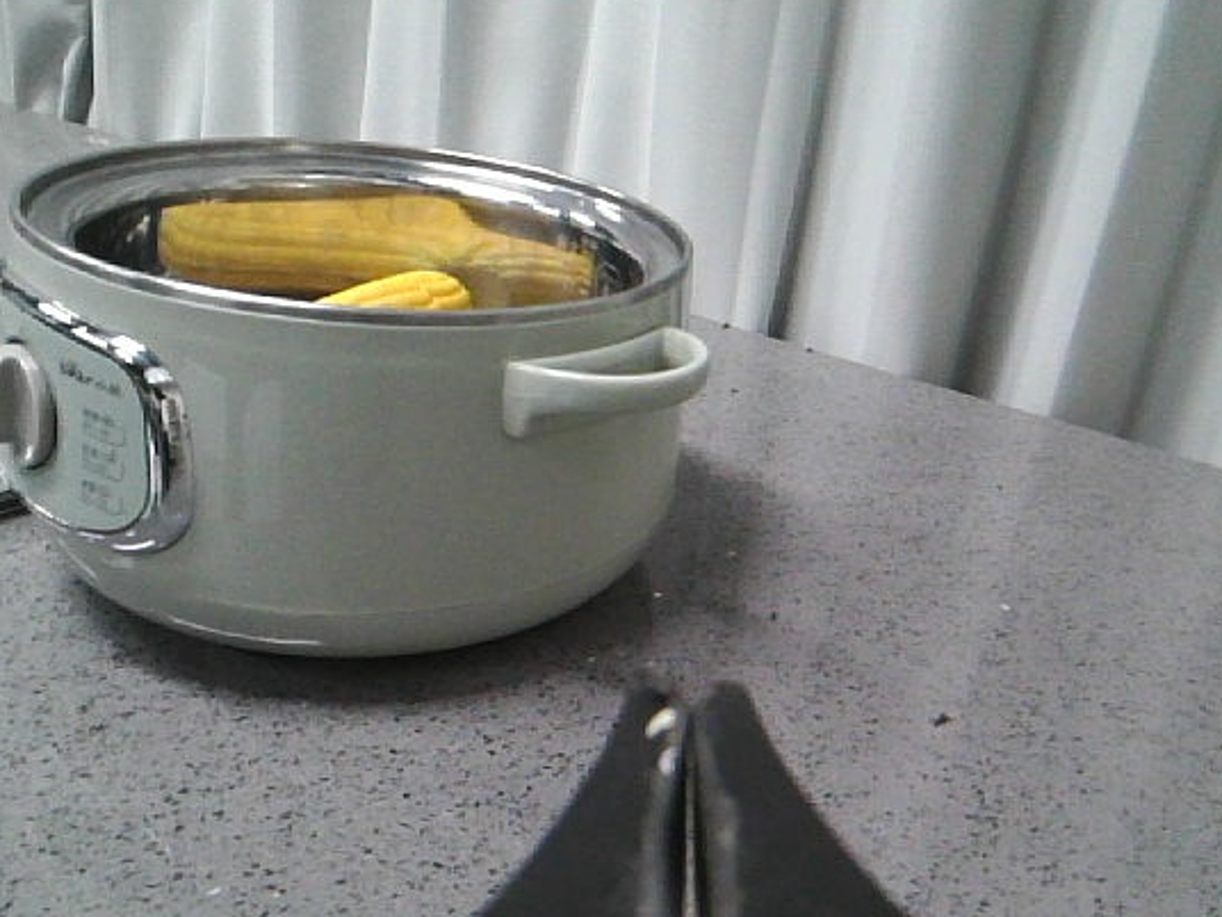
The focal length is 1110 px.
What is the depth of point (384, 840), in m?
0.317
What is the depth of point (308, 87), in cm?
87.1
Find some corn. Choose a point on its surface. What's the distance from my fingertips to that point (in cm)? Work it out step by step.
Where the fingertips would meet: pixel (704, 758), depth ≈ 11.7 cm
Corn: pixel (265, 245), depth ≈ 47.6 cm
Ahead = object depth - fingertip depth = 47.6 - 11.7 = 35.9 cm
Right of the fingertips ≈ -18.4 cm
Down from the fingertips ≈ -12.1 cm
Distance = √(ahead² + right² + down²) = √(35.9² + (-18.4)² + (-12.1)²) = 42.1 cm
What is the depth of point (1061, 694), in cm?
42.9
